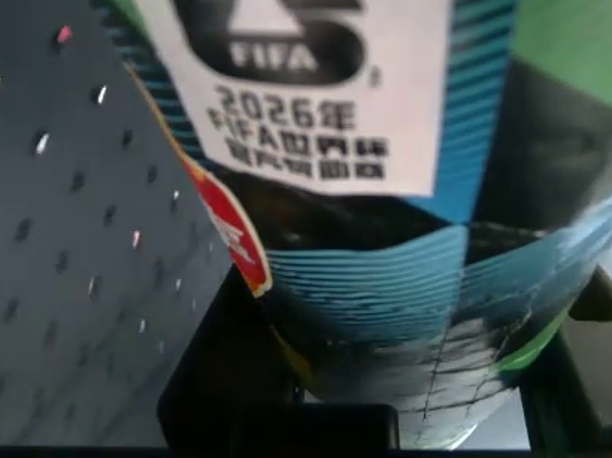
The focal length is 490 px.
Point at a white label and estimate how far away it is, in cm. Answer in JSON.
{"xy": [297, 32], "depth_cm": 3.7}
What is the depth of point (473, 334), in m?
0.07
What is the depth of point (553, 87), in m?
0.04
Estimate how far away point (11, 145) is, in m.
0.16
